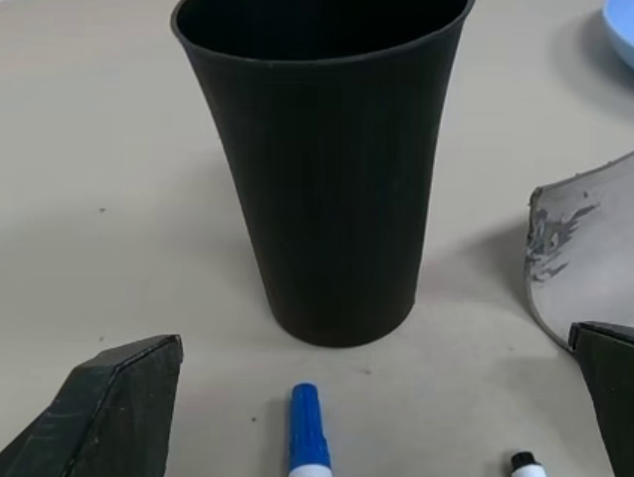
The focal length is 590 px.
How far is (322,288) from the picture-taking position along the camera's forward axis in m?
0.188

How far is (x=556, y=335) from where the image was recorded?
0.197m

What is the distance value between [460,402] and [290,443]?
0.179 feet

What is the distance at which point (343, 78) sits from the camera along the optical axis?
0.457 ft

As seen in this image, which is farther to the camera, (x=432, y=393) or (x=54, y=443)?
(x=432, y=393)

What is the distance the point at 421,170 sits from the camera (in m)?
0.174

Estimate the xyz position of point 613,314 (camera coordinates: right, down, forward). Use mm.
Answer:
(102, 26, 202)

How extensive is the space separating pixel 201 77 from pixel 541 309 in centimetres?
13.3

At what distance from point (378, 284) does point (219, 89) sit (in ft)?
0.263

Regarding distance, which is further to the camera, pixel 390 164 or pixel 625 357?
pixel 390 164

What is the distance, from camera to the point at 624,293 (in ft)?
0.673

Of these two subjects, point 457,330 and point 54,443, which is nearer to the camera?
point 54,443

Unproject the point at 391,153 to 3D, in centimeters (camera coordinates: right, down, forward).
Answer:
(2.0, -2.3, 16.2)

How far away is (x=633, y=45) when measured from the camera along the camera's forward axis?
31.5 centimetres

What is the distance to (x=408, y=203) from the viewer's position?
180mm

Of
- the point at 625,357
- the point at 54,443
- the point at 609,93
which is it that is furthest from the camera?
the point at 609,93

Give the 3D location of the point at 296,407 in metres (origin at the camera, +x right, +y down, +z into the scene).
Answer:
(-0.006, 0.052, 0.178)

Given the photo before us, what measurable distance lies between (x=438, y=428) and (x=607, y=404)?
8.8 cm

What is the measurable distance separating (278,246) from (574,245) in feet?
0.352

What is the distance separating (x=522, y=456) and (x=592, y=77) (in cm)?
25.0

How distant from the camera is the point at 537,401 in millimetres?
180

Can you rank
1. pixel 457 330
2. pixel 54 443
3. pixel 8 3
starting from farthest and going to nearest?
pixel 8 3, pixel 457 330, pixel 54 443

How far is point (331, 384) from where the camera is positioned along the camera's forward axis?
0.625ft
